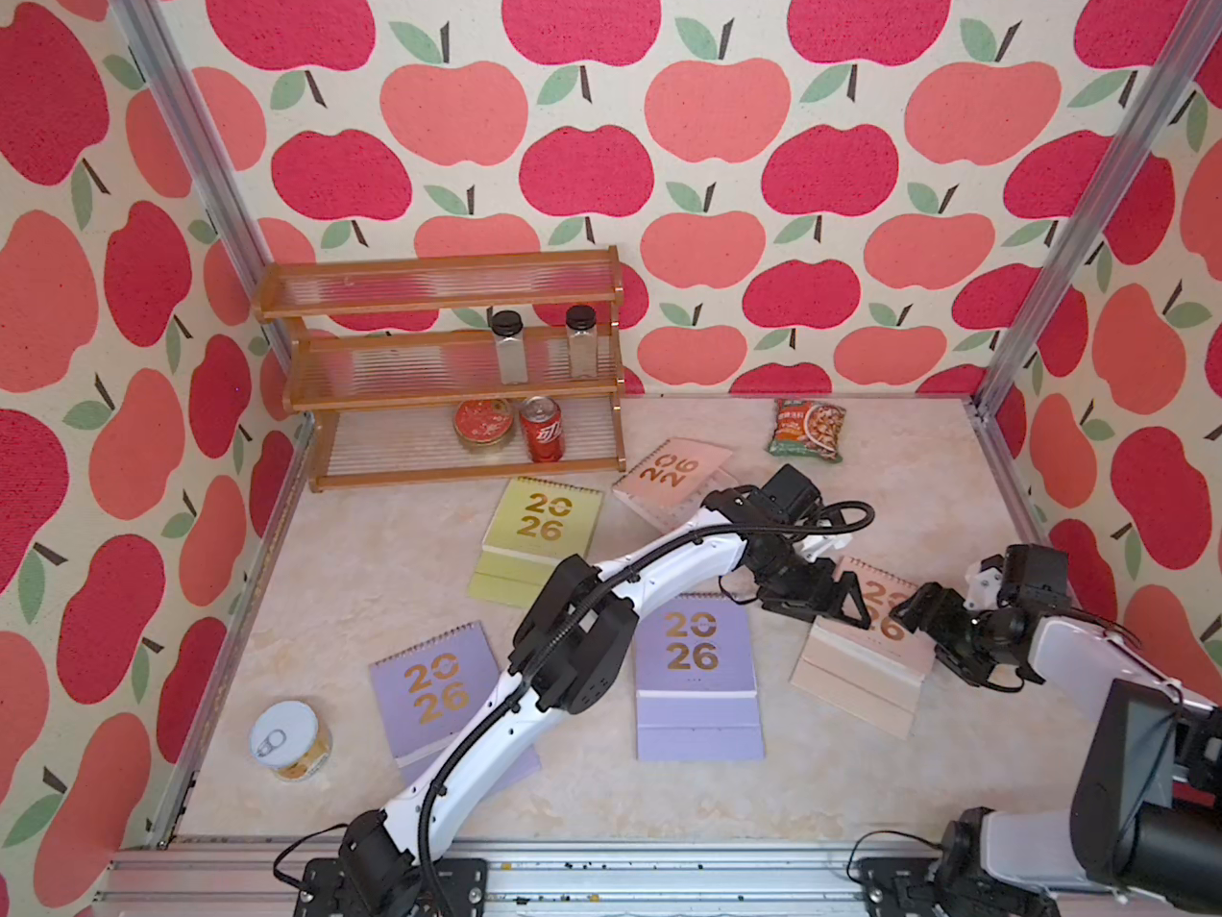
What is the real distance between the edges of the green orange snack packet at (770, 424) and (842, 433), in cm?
11.4
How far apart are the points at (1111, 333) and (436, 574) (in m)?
1.012
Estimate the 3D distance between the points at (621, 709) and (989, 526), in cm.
62.0
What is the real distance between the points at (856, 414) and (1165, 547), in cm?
46.6
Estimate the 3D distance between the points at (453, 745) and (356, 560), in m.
0.442
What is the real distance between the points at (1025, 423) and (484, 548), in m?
0.891
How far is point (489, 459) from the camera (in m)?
1.160
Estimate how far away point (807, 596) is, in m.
0.845
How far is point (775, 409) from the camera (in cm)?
120.2
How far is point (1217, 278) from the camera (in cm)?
79.7
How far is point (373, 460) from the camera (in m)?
1.148
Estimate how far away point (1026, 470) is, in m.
1.164
